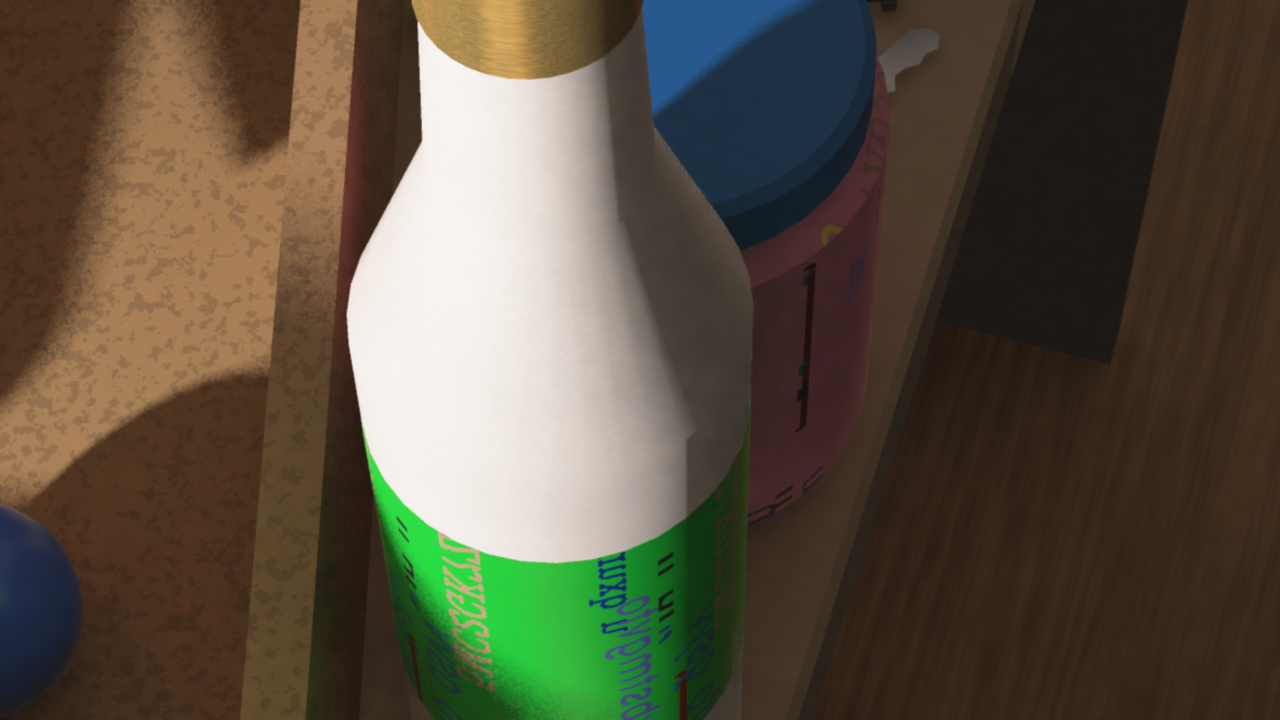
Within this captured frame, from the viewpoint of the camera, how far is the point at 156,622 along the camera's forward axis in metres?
0.601

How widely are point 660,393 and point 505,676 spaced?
78 millimetres

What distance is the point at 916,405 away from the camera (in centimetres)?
161.5

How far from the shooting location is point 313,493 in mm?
533

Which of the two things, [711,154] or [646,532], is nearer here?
[646,532]

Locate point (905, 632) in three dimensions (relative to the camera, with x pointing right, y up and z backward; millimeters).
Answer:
(127, -131, -1547)

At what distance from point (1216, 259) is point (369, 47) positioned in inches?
43.52

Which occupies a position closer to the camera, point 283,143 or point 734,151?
point 734,151

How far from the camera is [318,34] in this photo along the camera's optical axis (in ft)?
1.914

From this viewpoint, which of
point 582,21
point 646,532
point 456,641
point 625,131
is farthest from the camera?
point 456,641

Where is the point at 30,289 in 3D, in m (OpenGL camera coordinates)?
(-0.121, 0.014, -0.641)

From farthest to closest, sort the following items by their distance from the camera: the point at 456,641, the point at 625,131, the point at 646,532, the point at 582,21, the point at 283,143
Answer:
the point at 283,143, the point at 456,641, the point at 646,532, the point at 625,131, the point at 582,21

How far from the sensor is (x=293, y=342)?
1.799 feet

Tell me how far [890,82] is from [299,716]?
22.0 centimetres

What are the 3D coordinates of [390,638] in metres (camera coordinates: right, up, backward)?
(-0.047, -0.052, -0.602)

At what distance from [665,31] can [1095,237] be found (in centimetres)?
102.1

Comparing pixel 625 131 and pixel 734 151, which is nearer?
pixel 625 131

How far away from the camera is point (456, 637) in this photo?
51.1cm

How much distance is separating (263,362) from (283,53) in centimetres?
7.6

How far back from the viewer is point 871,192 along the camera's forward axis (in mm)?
549

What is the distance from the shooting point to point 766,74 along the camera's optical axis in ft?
1.758

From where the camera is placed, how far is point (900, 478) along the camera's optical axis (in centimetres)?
159.2

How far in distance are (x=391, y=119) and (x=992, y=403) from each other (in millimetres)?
990
